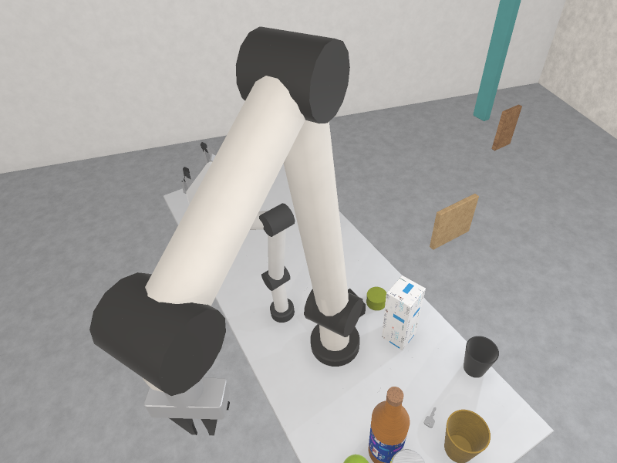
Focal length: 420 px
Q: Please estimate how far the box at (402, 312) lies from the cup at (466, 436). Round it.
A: 31 cm.
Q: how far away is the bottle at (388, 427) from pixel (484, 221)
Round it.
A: 205 cm.
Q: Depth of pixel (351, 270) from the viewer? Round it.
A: 136 cm.
